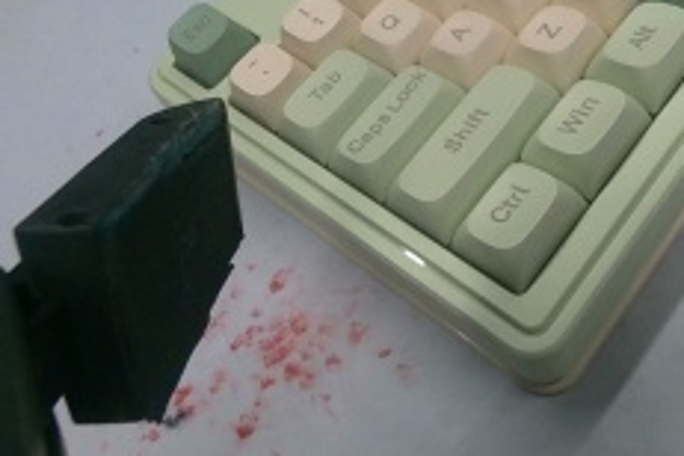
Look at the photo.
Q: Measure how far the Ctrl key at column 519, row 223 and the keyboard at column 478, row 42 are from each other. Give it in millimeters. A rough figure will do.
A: 47 mm
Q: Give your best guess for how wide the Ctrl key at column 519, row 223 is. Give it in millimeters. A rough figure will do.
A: 17 mm
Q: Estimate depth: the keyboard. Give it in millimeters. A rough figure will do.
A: 146 mm
